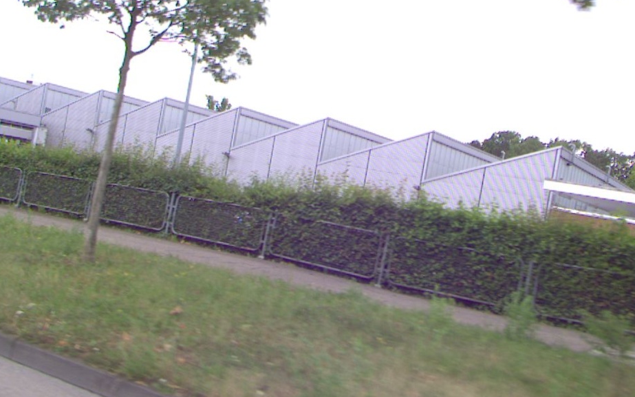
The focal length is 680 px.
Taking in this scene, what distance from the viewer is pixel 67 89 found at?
7466 cm

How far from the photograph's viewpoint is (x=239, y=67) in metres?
9.15

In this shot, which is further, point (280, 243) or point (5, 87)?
point (5, 87)

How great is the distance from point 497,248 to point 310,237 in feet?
11.5

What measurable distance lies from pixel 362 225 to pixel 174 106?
177 feet

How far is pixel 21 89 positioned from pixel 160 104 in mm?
26791

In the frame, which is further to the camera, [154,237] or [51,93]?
[51,93]

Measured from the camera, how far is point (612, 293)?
9.66 metres

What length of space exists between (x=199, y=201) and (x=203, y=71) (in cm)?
659

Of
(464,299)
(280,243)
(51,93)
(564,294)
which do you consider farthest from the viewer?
(51,93)

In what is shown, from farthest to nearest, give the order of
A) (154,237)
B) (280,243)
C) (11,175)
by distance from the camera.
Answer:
(11,175)
(154,237)
(280,243)

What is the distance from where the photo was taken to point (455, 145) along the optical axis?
167ft

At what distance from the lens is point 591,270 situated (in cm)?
974

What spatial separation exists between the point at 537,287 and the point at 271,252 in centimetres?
497

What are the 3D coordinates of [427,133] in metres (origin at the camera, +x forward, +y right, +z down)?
(47.41, 7.78, -4.43)

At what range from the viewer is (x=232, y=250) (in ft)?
44.2

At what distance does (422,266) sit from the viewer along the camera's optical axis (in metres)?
11.3

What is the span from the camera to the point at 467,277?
432 inches

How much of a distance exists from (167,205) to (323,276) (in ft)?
14.6

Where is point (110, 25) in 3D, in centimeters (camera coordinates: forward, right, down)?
(812, -244, -197)

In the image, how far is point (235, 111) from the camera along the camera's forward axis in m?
57.6

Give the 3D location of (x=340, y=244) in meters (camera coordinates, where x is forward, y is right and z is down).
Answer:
(12.17, 0.41, 0.79)

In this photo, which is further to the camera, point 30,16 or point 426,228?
point 426,228
